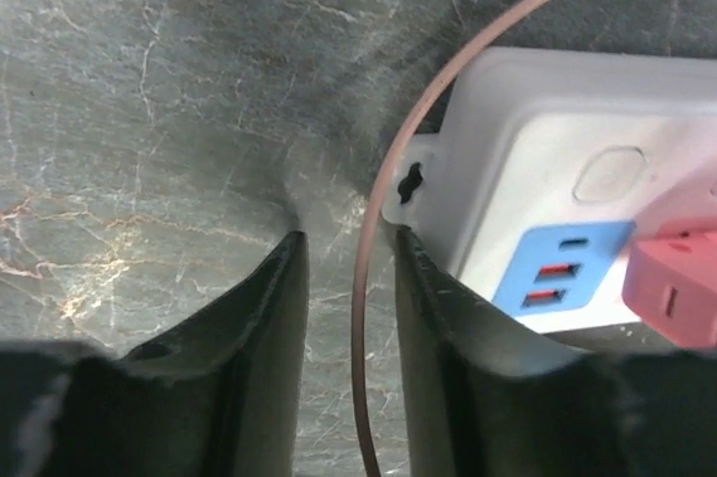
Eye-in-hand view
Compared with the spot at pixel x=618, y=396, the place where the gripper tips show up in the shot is higher.
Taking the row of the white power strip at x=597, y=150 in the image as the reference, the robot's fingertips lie below it.
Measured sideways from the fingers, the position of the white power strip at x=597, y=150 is 2.2 inches to the right.
